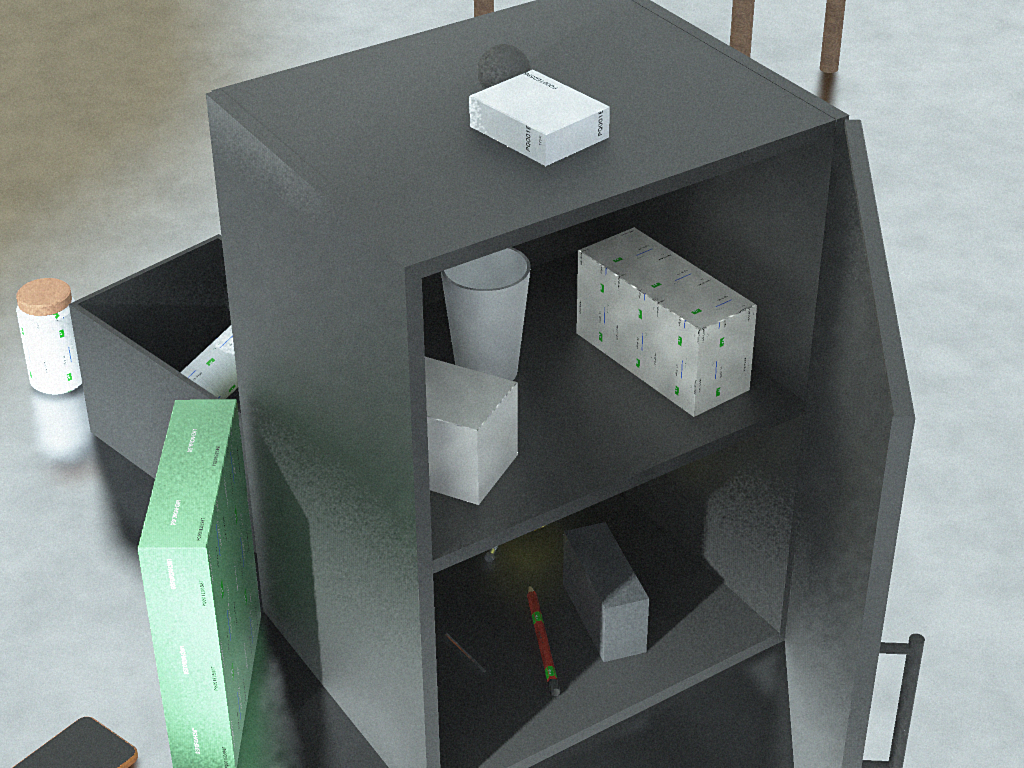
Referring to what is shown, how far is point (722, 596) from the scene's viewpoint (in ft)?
5.950

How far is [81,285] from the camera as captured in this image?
90.56 inches

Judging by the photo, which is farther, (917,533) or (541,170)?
(917,533)

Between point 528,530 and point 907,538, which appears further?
point 907,538

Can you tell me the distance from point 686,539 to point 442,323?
0.355 metres

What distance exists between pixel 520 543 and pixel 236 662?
1.155ft

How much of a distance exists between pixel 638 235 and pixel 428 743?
0.486 meters

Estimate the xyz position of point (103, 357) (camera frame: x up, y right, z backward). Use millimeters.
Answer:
(28, -431, -1951)

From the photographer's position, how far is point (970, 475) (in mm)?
1987

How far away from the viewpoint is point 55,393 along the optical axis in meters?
2.108

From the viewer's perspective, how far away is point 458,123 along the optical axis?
1.448 meters

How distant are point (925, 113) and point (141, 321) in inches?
48.32

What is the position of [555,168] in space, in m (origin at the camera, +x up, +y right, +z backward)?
(0.162, 0.033, -1.389)

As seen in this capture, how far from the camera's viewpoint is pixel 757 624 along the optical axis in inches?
70.12

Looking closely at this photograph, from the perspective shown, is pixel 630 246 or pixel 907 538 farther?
pixel 907 538

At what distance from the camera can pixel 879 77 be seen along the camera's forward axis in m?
2.758

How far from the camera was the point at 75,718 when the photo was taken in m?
1.702
